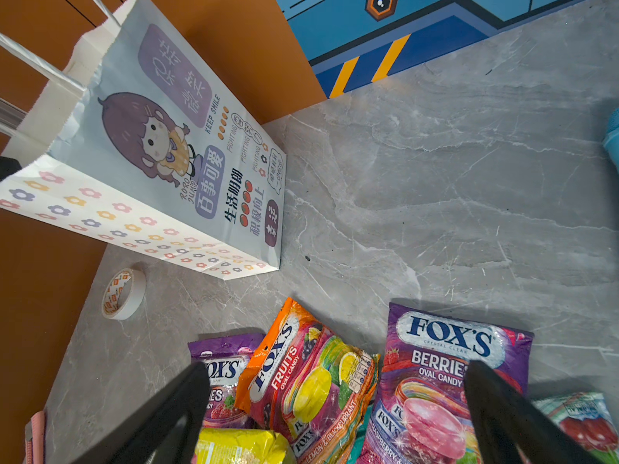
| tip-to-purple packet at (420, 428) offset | right by 8 centimetres, then down by 16 centimetres, then forward by 7 centimetres |
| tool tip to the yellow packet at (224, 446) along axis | 7 centimetres |
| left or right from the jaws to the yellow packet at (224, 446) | left |
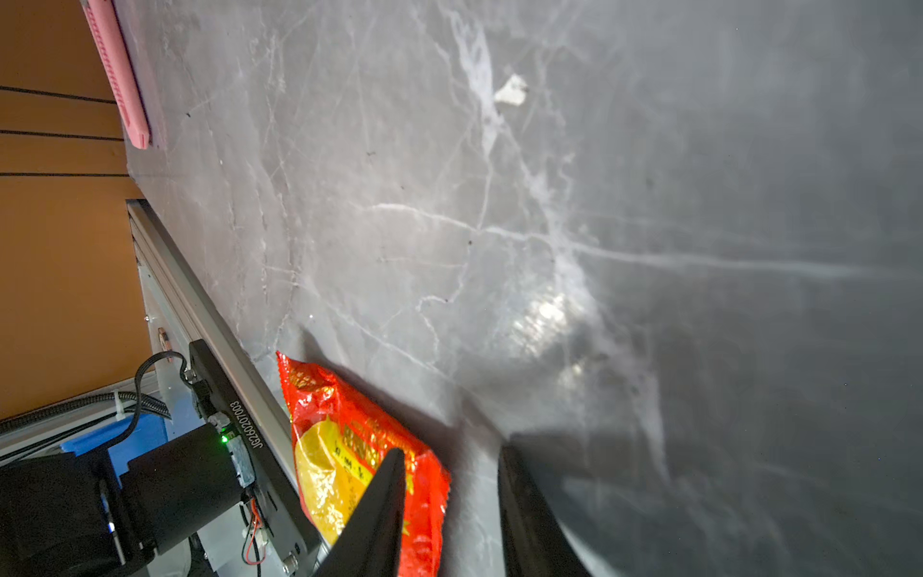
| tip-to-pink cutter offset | left by 25 centimetres, then up by 8 centimetres, then forward by 22 centimetres |
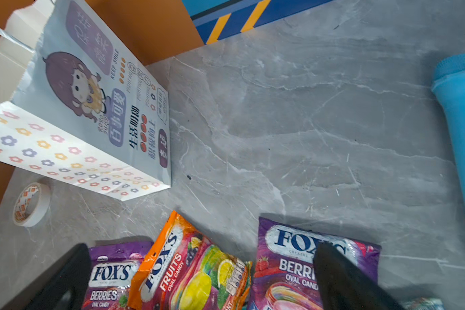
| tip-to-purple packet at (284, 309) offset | right by 9 centimetres, then down by 19 centimetres, then forward by 7 centimetres |
